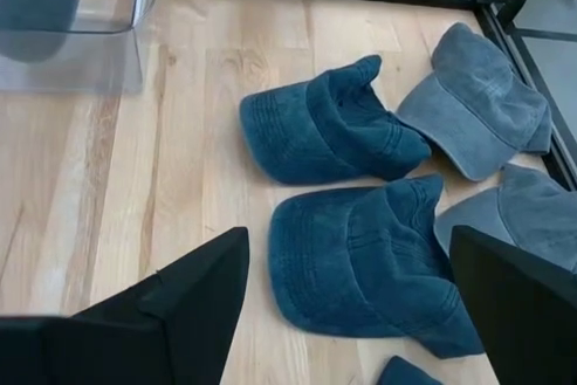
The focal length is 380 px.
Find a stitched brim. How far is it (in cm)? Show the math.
Location: (323, 304)
Opposite edges: (314, 194), (340, 335)
Span in the image = √((340 − 314)² + (335 − 194)²) = 143 px
Physical span ≈ 13.7 cm
Distance from the camera = focal length × physical span / span in the image = 380 × 13.7 / 143 = 36.4 cm
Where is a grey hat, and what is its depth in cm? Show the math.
Location: (471, 108)
Opposite edges: (434, 70), (526, 151)
Span in the image = √((526 − 434)² + (151 − 70)²) = 123 px
Physical span ≈ 16.0 cm
Distance from the camera = focal length × physical span / span in the image = 380 × 16.0 / 123 = 49.4 cm
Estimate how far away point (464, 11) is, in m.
0.644
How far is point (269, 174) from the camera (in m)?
0.407
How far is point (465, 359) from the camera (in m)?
0.362
